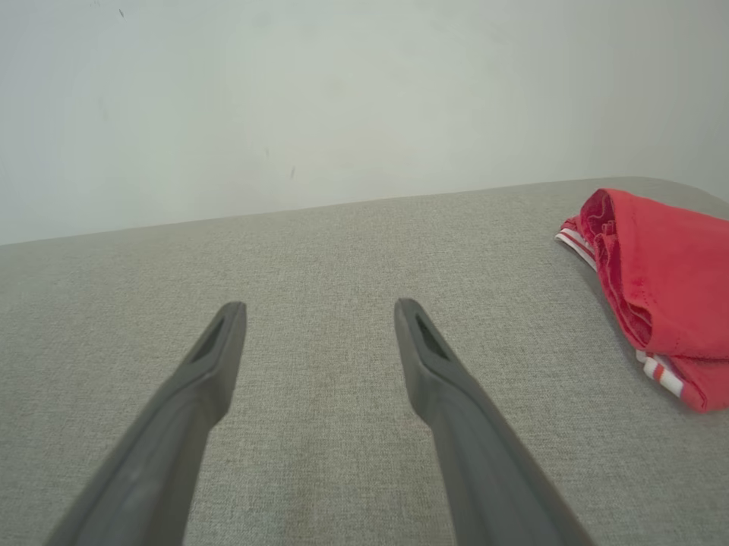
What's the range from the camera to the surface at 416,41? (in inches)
That's 19.8 inches.
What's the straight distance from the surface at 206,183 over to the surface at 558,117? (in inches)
Straight line: 20.9 inches.
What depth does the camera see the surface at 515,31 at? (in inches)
It's roughly 19.7 inches from the lens.
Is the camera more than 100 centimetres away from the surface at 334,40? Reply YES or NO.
NO
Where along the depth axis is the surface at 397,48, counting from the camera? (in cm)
Maybe 50.8 centimetres.
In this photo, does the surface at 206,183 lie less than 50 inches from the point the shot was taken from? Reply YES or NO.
YES
